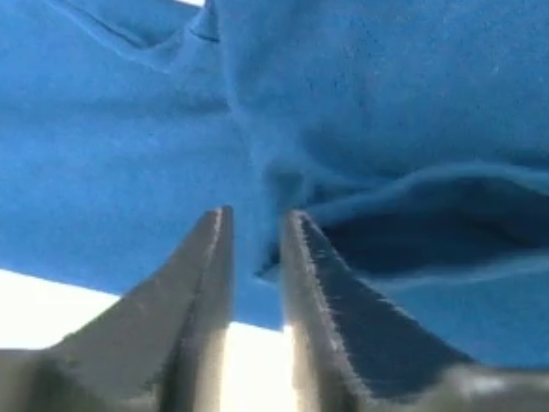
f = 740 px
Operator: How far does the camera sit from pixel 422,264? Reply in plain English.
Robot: Pixel 422,264 appears at a camera distance of 18.4 centimeters.
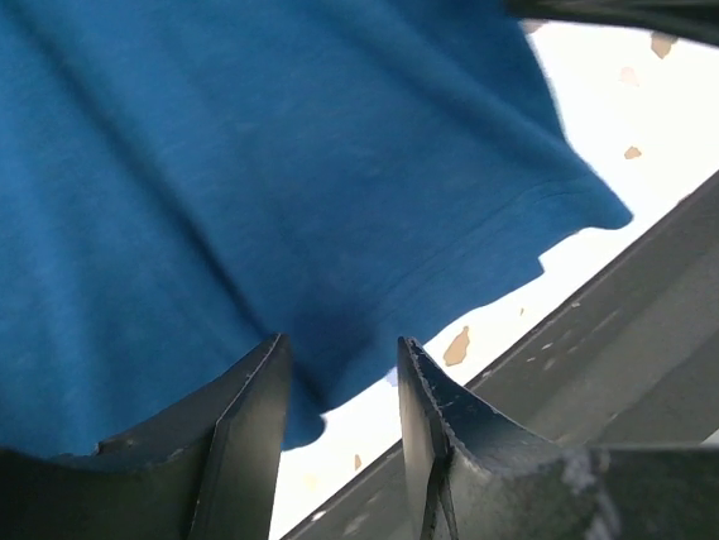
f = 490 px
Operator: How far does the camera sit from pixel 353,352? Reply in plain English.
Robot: Pixel 353,352 appears at a camera distance of 17.7 centimeters.
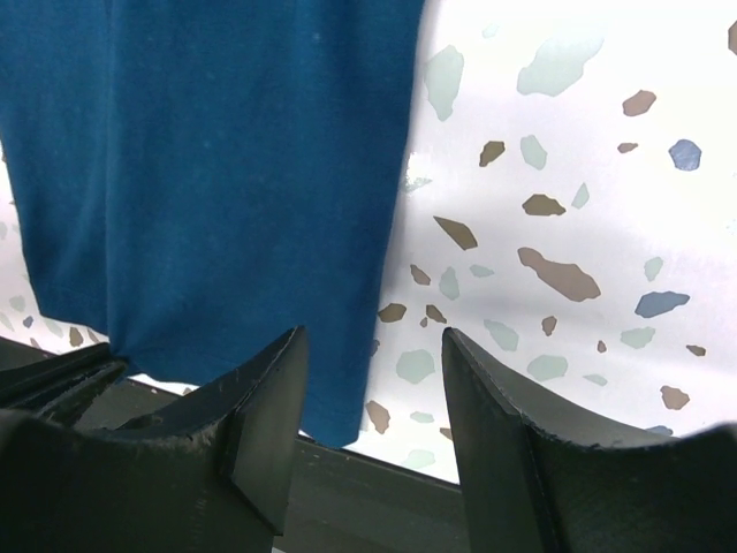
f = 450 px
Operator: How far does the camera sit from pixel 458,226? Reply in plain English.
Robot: Pixel 458,226 appears at a camera distance of 16.6 centimeters.
